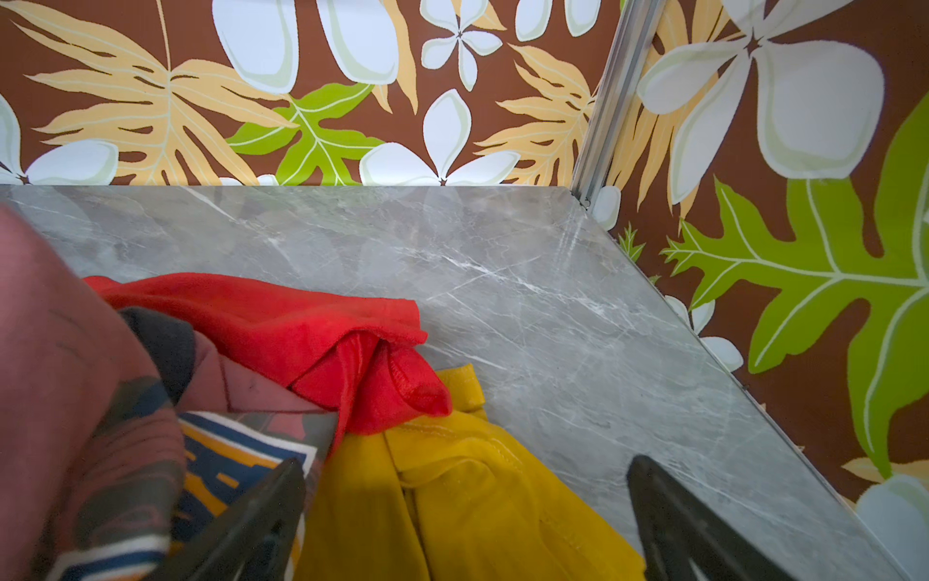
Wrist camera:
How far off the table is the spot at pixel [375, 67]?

Roughly 4.7 inches

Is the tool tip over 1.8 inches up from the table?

Yes

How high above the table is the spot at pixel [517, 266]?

Roughly 0.0 inches

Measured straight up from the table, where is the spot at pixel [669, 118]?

Roughly 4.3 inches

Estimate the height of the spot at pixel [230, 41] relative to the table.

Roughly 5.2 inches

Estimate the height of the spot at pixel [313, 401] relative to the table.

Roughly 2.5 inches

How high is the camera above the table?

Roughly 7.7 inches

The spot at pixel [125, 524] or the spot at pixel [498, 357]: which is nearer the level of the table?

The spot at pixel [498, 357]

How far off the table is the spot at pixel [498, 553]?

Roughly 1.3 inches

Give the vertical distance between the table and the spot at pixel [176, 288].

Roughly 2.5 inches

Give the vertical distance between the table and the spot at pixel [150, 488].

Roughly 4.0 inches

